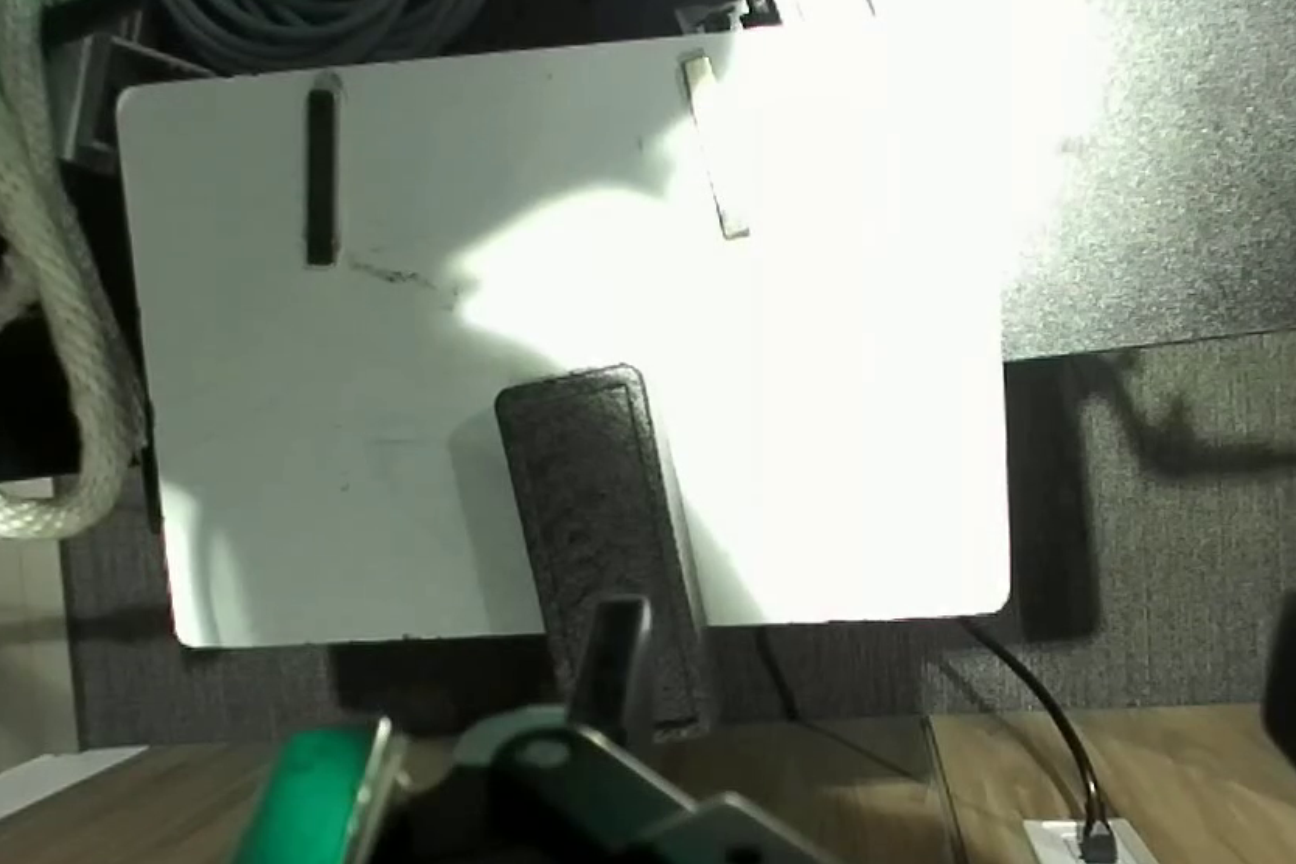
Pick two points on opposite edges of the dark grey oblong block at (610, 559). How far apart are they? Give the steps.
Actual size ~ 5.2 cm
Opposite edges: (533, 577), (689, 542)
Size in pixels = sqrt((689 - 533)**2 + (577 - 542)**2) = 160 px
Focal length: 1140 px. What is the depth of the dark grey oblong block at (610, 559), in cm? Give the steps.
Distance from the camera = focal length * actual size / size in pixels = 1140 * 5.2 / 160 = 37.0 cm
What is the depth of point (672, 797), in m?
0.10
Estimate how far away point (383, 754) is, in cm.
11.0
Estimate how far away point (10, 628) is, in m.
1.28
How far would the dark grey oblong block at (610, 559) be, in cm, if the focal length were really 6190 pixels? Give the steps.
Distance from the camera = focal length * actual size / size in pixels = 6190 * 5.2 / 160 = 201.2 cm
